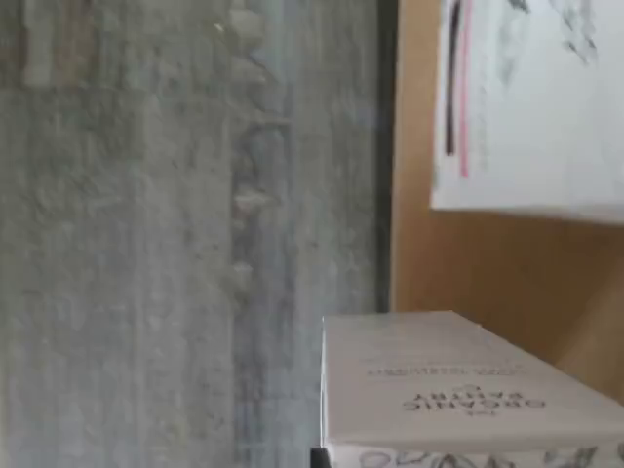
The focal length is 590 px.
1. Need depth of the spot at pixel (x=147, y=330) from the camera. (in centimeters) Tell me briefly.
Depth: 37.8 cm.
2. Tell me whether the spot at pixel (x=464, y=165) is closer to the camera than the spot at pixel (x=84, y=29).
yes
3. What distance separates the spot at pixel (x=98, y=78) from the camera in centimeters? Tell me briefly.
Approximately 36.6 cm.
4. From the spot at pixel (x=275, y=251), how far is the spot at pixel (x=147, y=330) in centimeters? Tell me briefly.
Estimated: 9.6 cm.
